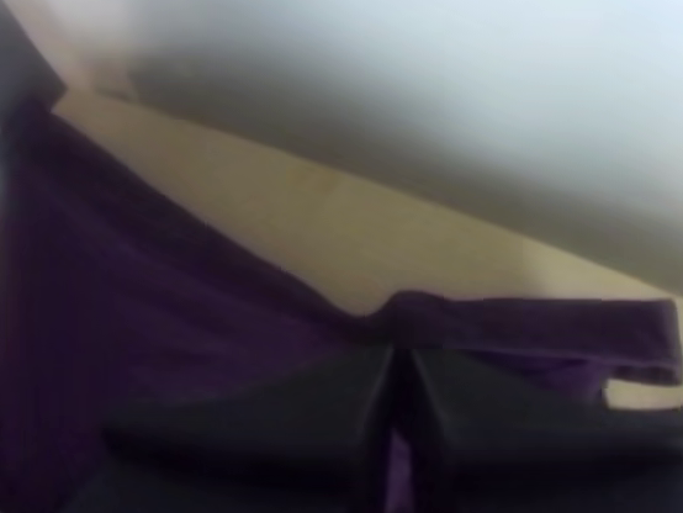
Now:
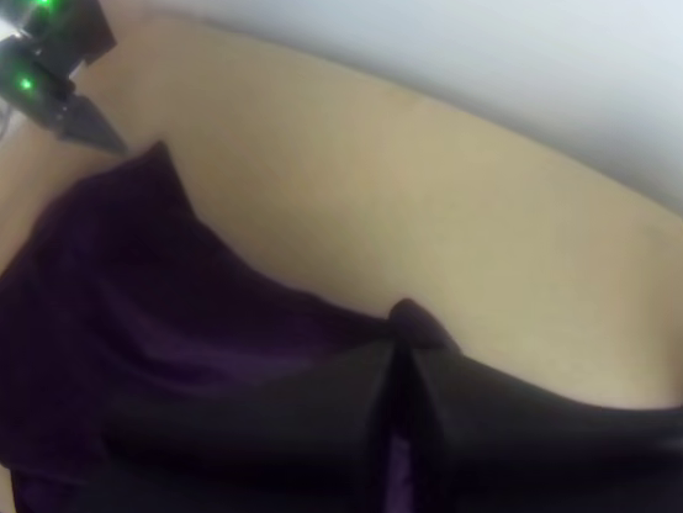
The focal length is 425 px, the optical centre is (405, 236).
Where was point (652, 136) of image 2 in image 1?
[681, 175]
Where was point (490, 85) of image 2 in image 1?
[447, 122]
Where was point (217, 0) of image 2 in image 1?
[129, 53]
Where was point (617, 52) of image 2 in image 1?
[623, 66]
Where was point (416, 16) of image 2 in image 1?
[330, 45]
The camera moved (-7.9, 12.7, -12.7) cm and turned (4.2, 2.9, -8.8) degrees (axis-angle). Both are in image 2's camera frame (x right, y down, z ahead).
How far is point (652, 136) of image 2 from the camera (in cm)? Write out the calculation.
Match in image 1: (681, 175)
Lens distortion: too large to triangulate
Estimated depth ≈ 44.1 cm
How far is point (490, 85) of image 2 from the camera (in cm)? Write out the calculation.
Match in image 1: (447, 122)
Lens distortion: too large to triangulate
Estimated depth ≈ 53.5 cm
